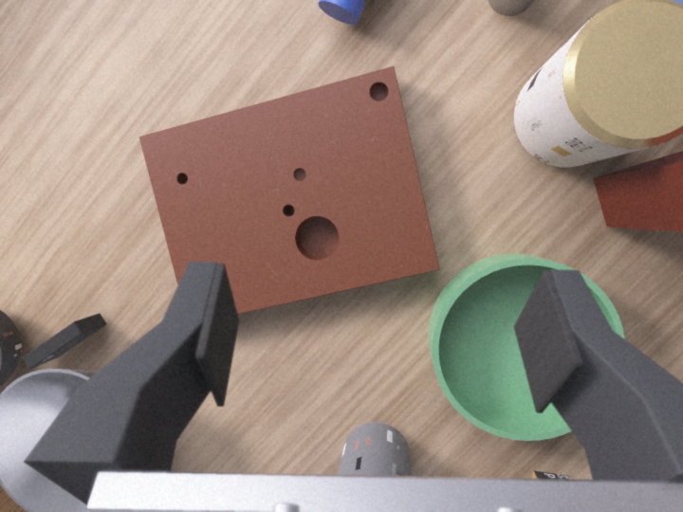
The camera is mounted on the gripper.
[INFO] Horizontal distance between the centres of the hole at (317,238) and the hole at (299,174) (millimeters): 47
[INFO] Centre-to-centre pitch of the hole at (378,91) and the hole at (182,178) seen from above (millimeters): 155
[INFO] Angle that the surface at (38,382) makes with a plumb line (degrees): 21
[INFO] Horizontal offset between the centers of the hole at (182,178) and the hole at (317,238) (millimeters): 109
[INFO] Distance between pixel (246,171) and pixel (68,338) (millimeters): 188
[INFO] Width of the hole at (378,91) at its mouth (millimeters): 13
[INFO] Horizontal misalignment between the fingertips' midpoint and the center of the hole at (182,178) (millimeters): 158
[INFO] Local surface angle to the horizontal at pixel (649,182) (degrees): 90
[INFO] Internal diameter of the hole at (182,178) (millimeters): 9
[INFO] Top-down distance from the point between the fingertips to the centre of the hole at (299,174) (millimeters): 80
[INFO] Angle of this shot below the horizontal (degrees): 82
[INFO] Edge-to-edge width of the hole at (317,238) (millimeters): 32
